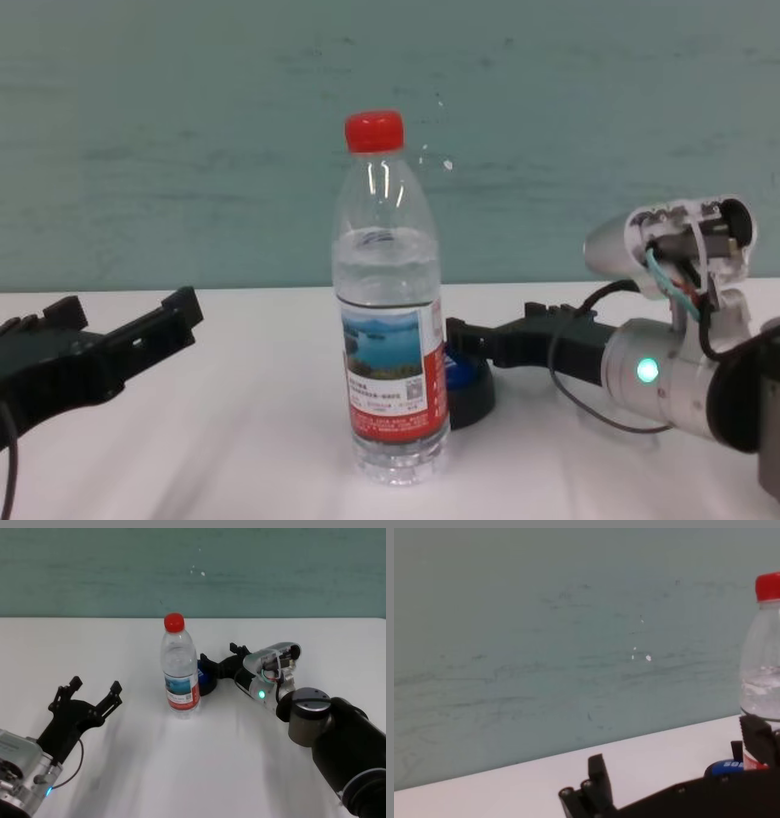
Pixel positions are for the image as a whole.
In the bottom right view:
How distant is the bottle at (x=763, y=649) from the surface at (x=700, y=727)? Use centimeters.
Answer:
roughly 35.4 cm
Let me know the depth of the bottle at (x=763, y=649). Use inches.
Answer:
roughly 10.1 in
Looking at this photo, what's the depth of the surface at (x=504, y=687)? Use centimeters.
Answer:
roughly 50.8 cm
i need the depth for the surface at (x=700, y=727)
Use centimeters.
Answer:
roughly 59.2 cm
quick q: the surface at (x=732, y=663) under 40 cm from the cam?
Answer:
no
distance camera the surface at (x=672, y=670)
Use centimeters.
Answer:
roughly 58.1 cm
